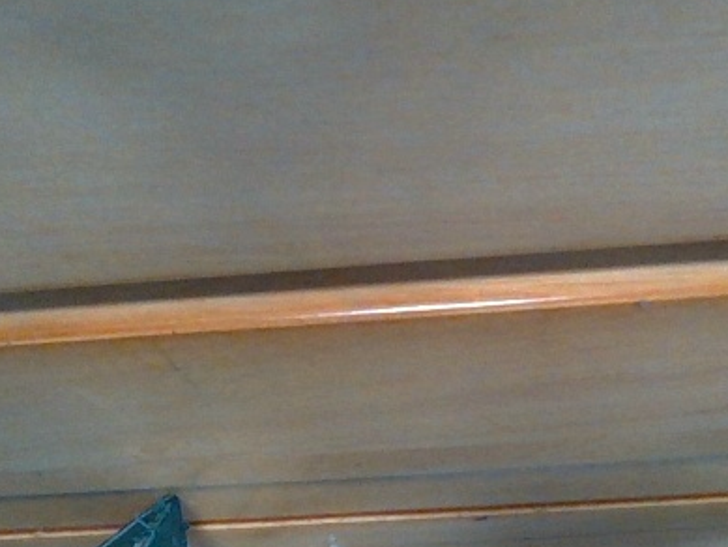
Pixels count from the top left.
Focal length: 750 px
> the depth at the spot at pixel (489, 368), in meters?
That's 0.075 meters.
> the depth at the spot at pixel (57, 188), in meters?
That's 0.067 meters.
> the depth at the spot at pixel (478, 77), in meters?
That's 0.059 meters.
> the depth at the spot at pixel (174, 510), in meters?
That's 0.090 meters.
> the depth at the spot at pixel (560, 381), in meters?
That's 0.076 meters.
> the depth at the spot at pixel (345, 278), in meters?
That's 0.070 meters.
